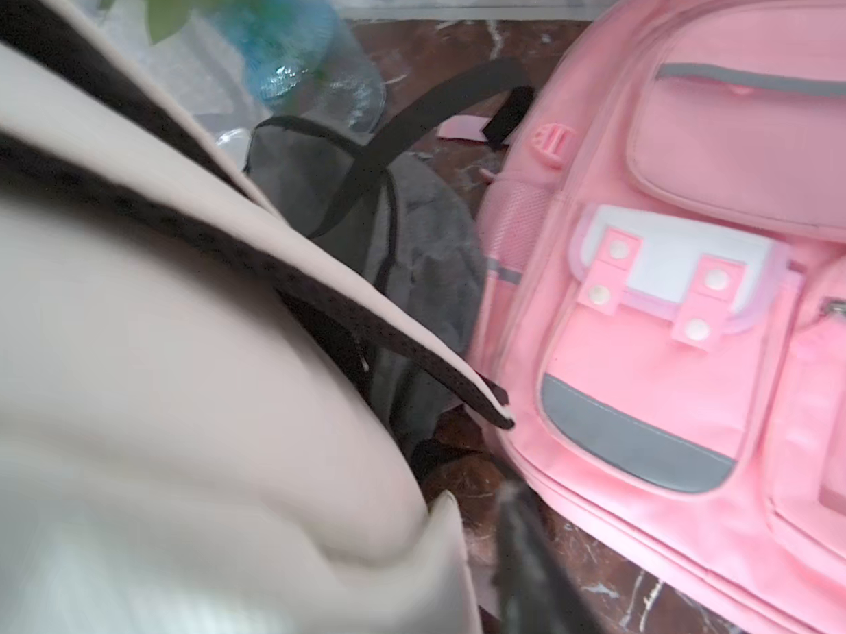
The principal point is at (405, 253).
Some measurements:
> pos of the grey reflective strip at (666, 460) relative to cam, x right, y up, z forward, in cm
15.5, -11.0, 26.6
